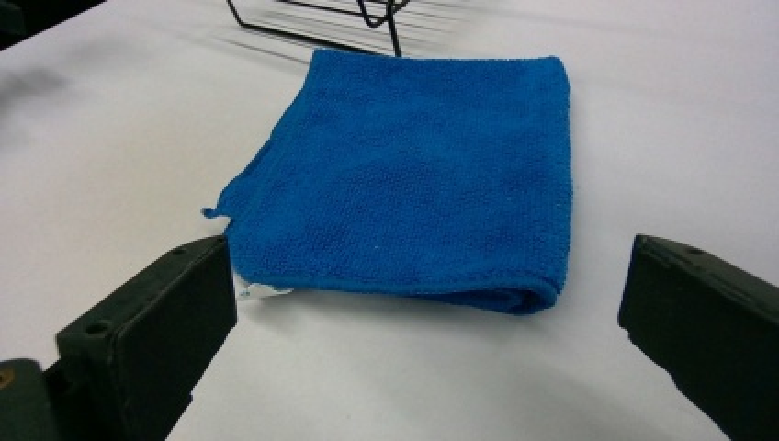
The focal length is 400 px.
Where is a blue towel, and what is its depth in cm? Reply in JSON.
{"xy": [399, 197], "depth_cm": 18.4}
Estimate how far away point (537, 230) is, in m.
0.16
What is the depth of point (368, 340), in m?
0.15
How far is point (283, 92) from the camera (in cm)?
28.6
